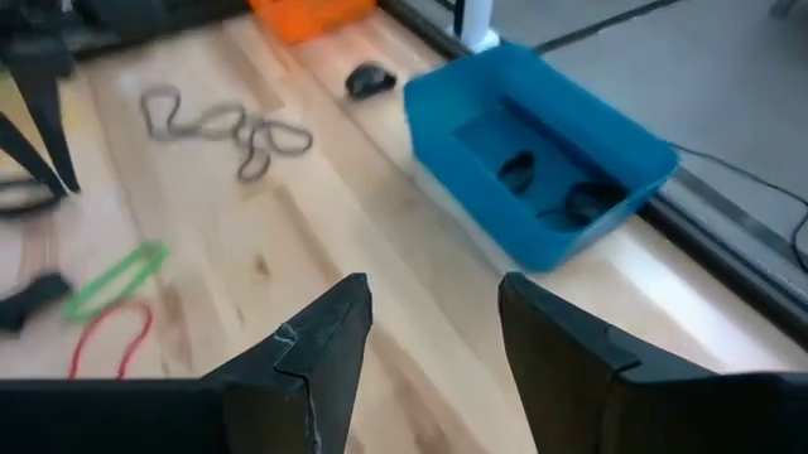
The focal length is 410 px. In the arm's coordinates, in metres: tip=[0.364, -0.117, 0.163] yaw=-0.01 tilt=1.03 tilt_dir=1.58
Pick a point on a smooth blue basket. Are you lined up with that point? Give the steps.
Smooth blue basket: pixel (495, 106)
Where the gripper would land if it went straight down: (429, 431)
Error right in the picture ~ 0.076 m
Error up in the picture ~ 0.291 m
Picture right, in the arm's axes = (cos(yaw), sin(yaw)) = (cos(-0.01), sin(-0.01)) = (1.000, -0.010)
Picture up, in the arm's axes = (-sin(yaw), cos(yaw)) = (0.010, 1.000)
Move = error right * picture right + error up * picture up = 0.076 * (1.000, -0.010) + 0.291 * (0.010, 1.000) = (0.079, 0.290) m
Goal = tip + move = (0.364, -0.117) + (0.079, 0.290) = (0.443, 0.173) m
Distance to move = sqrt(0.079**2 + 0.290**2) = 0.301 m
Lined up (within 0.02 m)? 0.301 >= 0.02, so no
